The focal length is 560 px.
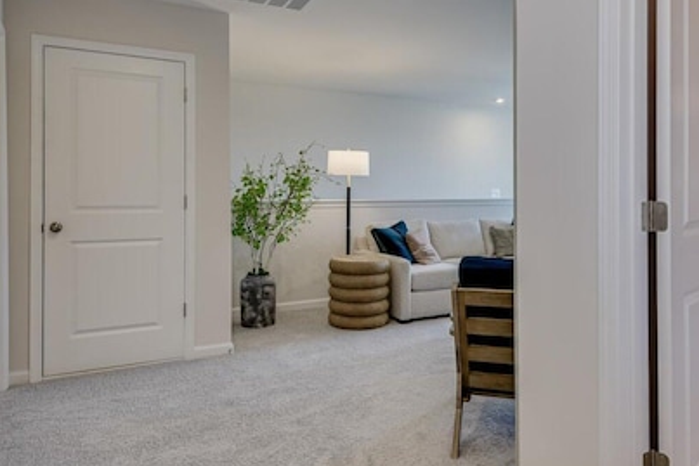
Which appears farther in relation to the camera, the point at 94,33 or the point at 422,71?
the point at 422,71

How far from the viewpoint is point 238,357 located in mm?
3813

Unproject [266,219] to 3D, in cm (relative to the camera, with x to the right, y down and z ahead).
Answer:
(-70, -13, 482)

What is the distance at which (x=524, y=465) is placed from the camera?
6.04 ft

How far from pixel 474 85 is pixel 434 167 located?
1221 millimetres

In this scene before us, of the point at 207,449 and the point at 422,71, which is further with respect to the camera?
the point at 422,71

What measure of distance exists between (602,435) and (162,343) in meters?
2.88

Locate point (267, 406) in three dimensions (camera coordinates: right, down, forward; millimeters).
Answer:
(-407, 875, 2947)

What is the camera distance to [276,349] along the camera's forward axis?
403 cm

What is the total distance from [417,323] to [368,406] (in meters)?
1.90

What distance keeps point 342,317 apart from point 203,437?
2116mm

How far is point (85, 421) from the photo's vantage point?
282 centimetres

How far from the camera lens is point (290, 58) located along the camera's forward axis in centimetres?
461

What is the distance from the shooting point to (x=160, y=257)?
366 cm

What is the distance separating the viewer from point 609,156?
1446 millimetres

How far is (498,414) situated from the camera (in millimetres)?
2744

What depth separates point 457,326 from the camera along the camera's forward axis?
7.55 ft

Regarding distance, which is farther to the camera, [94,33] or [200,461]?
[94,33]

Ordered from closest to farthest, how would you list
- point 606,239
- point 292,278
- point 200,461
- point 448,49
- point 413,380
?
point 606,239, point 200,461, point 413,380, point 448,49, point 292,278

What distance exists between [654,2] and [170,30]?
299cm

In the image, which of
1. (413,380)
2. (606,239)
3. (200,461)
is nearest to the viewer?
(606,239)

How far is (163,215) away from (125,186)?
0.95 feet

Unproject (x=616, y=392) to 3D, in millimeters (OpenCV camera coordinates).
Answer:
(721, 426, 1489)
